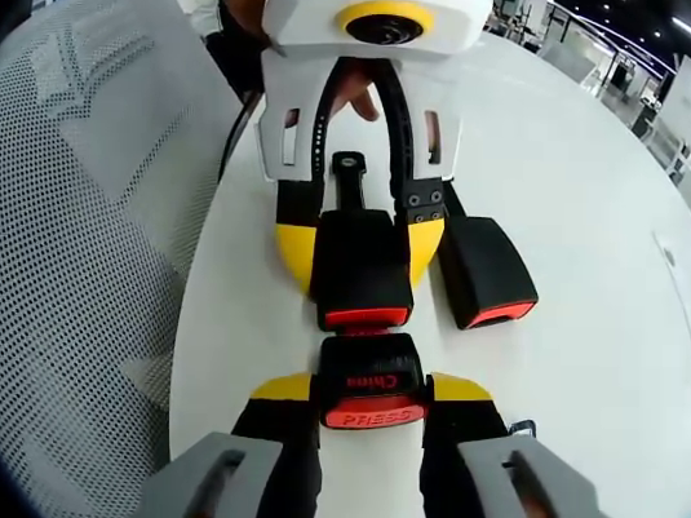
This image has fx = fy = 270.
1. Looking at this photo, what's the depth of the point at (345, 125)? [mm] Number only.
264
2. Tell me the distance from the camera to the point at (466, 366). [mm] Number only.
140
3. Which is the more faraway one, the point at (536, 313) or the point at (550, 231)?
point at (550, 231)
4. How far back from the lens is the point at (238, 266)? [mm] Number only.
171
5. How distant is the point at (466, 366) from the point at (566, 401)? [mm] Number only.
88
